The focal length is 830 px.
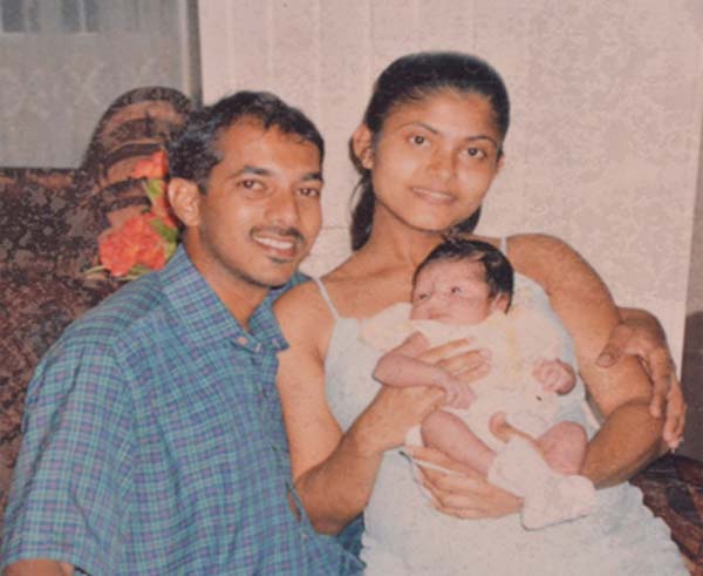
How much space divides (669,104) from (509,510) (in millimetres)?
891

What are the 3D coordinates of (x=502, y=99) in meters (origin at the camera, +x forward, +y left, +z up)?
(1.18, -0.21, 0.27)

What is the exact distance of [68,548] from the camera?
2.97ft

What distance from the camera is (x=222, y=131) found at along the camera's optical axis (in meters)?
1.09

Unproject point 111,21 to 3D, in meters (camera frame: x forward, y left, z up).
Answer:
(3.17, 0.91, 1.01)

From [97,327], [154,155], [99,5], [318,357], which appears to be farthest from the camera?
[99,5]

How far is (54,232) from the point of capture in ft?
5.55

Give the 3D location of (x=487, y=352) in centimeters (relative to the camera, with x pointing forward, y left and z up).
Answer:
(105, -17, -8)

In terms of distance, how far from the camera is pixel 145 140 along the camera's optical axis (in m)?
1.67

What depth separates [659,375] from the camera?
1.19 metres

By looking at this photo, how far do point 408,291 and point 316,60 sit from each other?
2.05 ft

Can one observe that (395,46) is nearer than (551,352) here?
No

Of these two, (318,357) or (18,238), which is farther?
(18,238)

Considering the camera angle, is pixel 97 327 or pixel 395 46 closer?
pixel 97 327

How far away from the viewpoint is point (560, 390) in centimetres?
108

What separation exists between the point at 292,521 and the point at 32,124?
281 centimetres

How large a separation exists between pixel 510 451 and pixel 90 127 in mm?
2873

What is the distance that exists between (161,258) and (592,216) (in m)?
0.85

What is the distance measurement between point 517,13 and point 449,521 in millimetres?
981

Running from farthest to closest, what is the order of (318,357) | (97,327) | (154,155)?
(154,155) → (318,357) → (97,327)

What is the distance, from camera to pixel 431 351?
105 centimetres

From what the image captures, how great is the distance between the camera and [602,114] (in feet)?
5.24

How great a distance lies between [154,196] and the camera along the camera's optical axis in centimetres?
145
